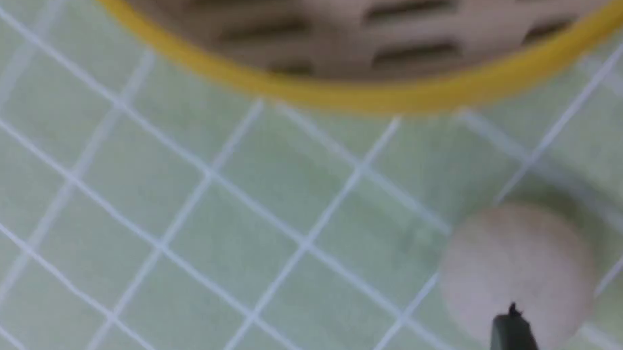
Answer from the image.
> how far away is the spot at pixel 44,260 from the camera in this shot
Around 28.3 cm.
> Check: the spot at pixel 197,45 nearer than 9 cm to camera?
No
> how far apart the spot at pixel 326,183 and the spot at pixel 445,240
The distance is about 5.2 cm.
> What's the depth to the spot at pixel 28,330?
About 28.7 cm from the camera.
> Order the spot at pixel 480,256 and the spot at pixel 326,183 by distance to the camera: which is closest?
The spot at pixel 480,256, by the look of it.
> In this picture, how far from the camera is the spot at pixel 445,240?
That's 23.2 cm.
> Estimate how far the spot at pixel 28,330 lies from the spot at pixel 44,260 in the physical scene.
Close to 3.4 cm.
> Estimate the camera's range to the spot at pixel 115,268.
27.3 cm, roughly.
